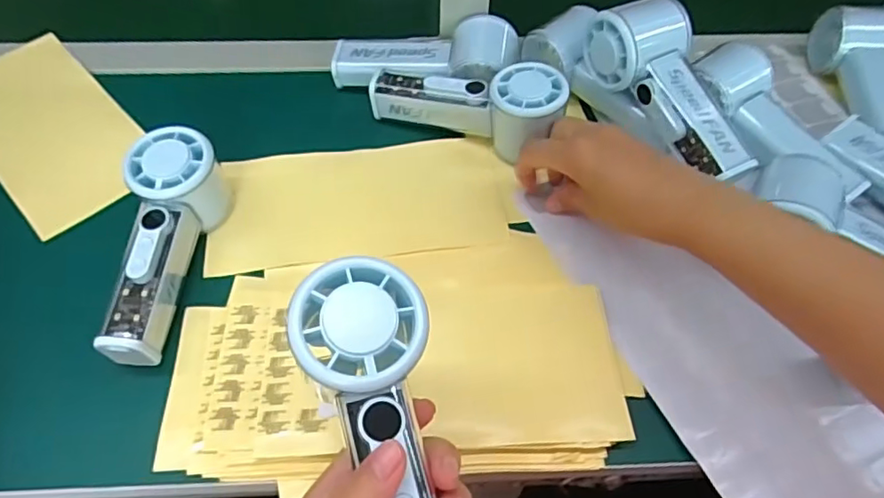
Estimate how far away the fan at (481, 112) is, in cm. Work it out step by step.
Edges: (370, 104), (570, 92)
True size ≈ 15.9 cm
Size in pixels = √((570 - 370)² + (104 - 92)²) = 200 px
Focal length ≈ 590 px
Distance = focal length · true size / size in pixels = 590 · 15.9 / 200 = 46.9 cm
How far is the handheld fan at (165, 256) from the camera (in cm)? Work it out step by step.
Edges: (186, 126), (145, 365)
True size ≈ 15.9 cm
Size in pixels = √((186 - 145)² + (365 - 126)²) = 242 px
Distance = focal length · true size / size in pixels = 590 · 15.9 / 242 = 38.8 cm
